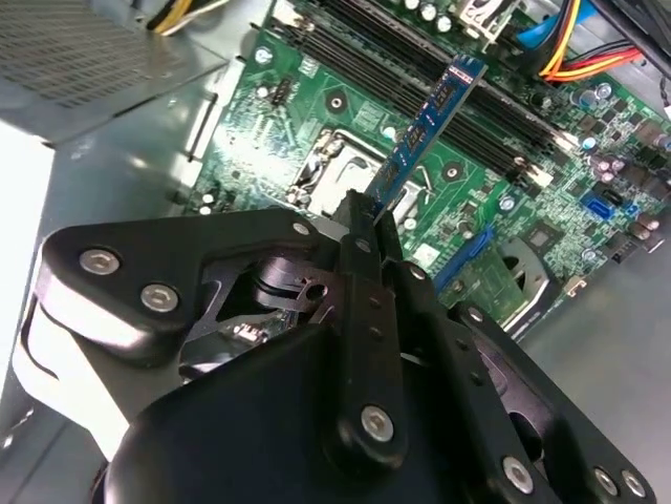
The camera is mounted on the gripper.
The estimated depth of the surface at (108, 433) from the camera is 69mm.
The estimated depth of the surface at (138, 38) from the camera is 175mm.
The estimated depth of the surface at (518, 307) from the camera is 192mm.
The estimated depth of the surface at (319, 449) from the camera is 65mm.
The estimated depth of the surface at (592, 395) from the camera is 237mm.
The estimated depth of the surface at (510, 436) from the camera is 75mm.
